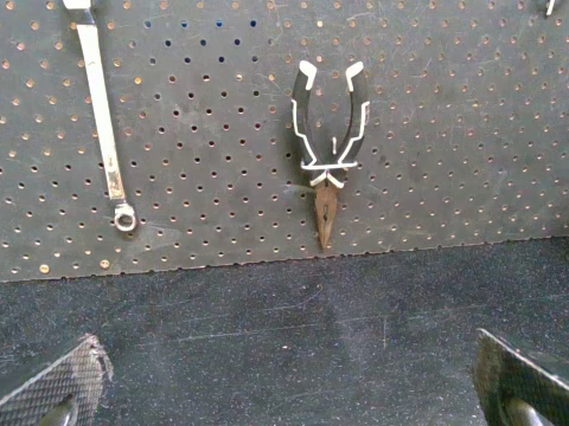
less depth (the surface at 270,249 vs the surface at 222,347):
the surface at 222,347
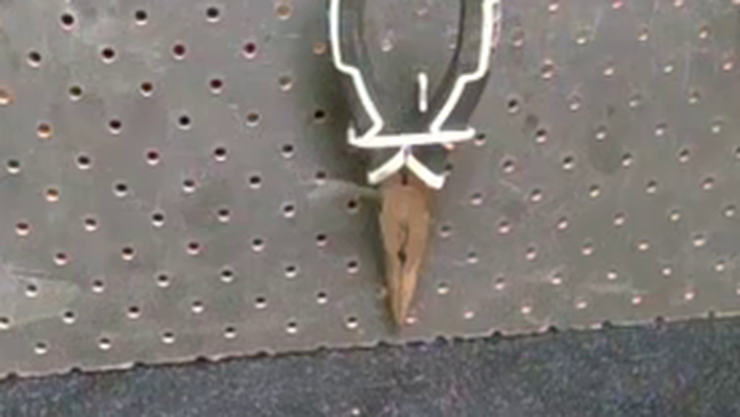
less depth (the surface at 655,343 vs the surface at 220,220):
the surface at 220,220
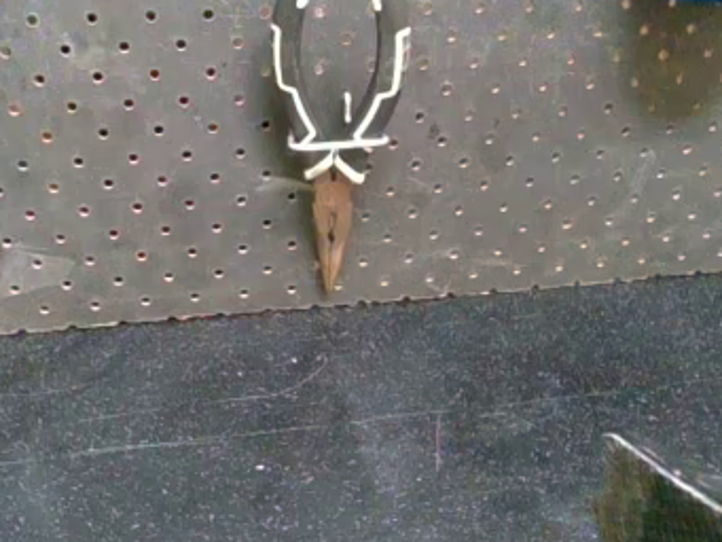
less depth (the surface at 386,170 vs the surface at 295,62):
the surface at 295,62
